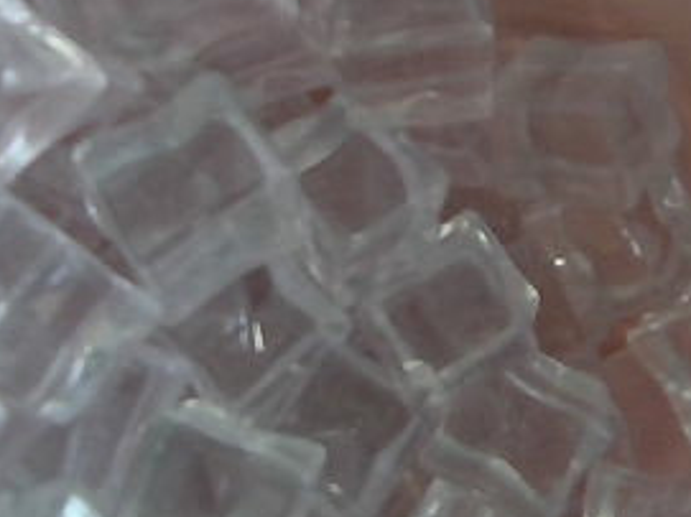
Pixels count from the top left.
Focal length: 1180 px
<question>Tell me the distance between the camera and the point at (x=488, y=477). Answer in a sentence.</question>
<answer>The point at (x=488, y=477) sits about 7.5 inches away.</answer>
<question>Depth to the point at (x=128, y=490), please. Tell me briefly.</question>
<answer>Approximately 6.6 inches.</answer>
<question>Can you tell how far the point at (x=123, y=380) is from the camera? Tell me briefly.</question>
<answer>Approximately 6.5 inches.</answer>
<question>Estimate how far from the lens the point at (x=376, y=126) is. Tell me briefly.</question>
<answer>6.7 inches from the camera.</answer>
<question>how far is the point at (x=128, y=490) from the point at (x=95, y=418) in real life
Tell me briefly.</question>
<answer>Best guess: 0.4 inches.</answer>
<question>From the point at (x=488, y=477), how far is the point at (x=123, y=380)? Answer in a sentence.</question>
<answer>I'd say 2.4 inches.</answer>
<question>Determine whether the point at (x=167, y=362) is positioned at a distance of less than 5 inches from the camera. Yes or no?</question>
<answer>no</answer>
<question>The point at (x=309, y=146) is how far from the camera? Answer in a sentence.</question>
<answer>The depth is 6.8 inches.</answer>
